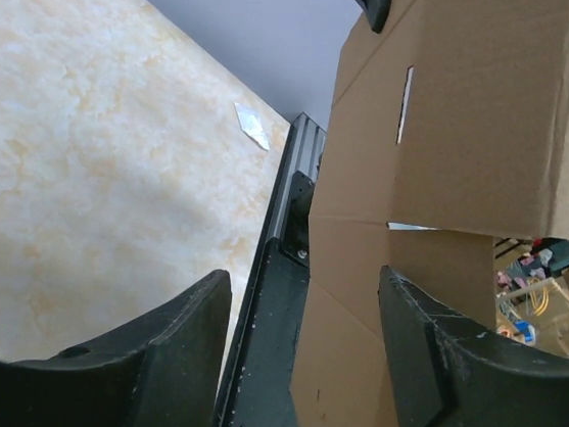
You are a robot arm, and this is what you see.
quick q: the panel seen at x=448, y=164 under 200 mm from the cam?
yep
Which one is less deep in the scene, the spot at pixel x=442, y=143 or the spot at pixel x=383, y=155?
spot at pixel x=442, y=143
For this image, determine the depth of the spot at pixel x=10, y=342. Use mm. Leave out the unit.
299
The spot at pixel x=330, y=401 — depth? Use mm. Leave out the unit.
189
